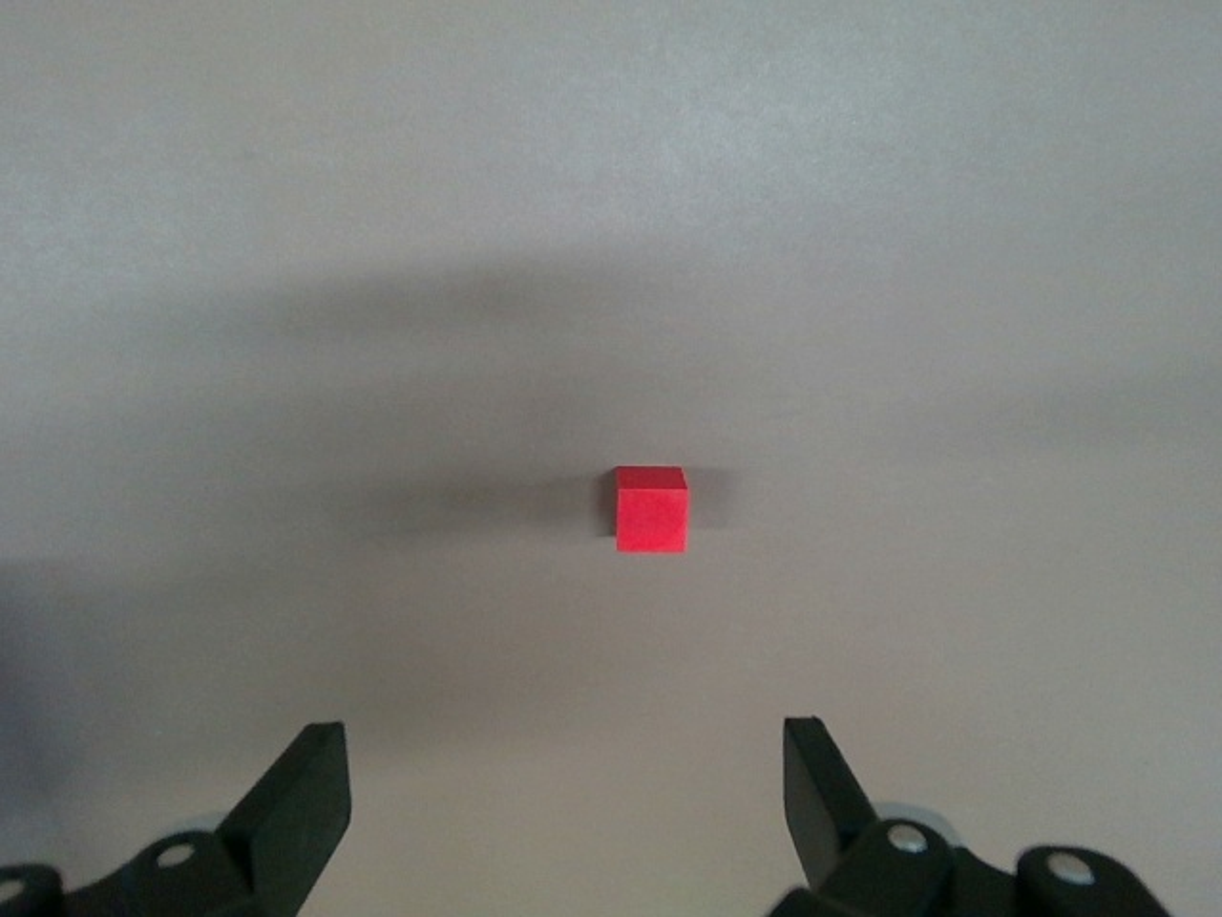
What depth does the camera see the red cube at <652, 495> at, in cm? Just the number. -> 37.0
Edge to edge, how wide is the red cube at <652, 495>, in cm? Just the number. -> 3.6
